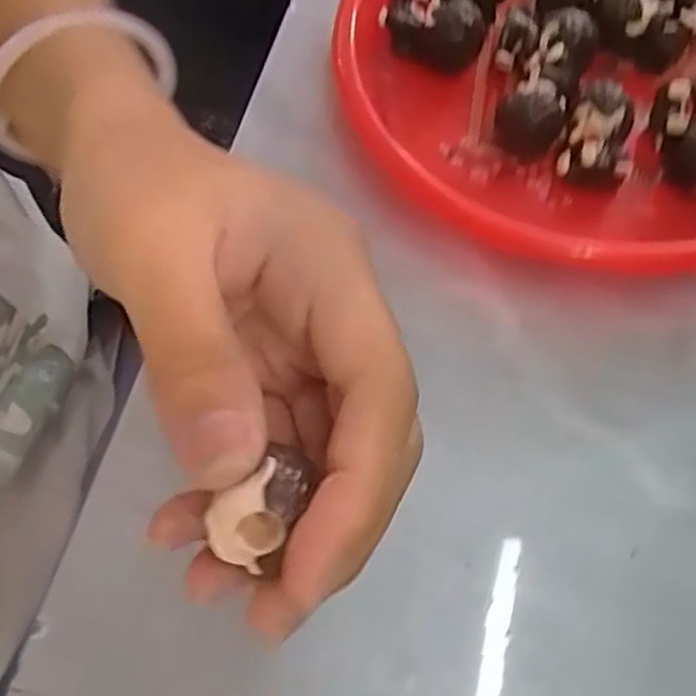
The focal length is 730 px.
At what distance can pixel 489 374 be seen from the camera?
0.24m

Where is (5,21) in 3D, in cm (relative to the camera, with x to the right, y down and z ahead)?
(-13.8, -13.2, 30.8)

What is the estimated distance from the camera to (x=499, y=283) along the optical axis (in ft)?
0.84

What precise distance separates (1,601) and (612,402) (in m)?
0.28

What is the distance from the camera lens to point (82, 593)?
21.4 cm

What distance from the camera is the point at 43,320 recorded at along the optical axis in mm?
307

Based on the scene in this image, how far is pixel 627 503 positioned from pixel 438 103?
0.557 ft

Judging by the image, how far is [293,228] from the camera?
0.16 m

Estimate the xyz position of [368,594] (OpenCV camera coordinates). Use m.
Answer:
(0.006, 0.070, 0.207)

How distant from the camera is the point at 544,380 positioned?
0.24m

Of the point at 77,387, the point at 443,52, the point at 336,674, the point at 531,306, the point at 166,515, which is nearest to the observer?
the point at 166,515

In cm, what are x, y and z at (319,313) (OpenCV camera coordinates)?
(-0.6, -0.7, 15.0)

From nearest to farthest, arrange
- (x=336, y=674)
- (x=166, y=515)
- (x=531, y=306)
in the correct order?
(x=166, y=515), (x=336, y=674), (x=531, y=306)

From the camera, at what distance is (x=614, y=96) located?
0.843ft

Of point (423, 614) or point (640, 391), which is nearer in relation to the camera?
point (423, 614)

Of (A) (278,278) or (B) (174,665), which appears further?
(B) (174,665)

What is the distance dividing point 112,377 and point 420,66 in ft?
0.79

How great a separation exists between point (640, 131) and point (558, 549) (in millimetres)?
175

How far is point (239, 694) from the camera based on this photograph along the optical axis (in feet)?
0.67

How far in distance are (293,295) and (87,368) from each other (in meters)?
0.28

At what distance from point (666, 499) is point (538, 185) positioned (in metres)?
0.12

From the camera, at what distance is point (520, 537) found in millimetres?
217

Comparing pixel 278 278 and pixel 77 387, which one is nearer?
pixel 278 278
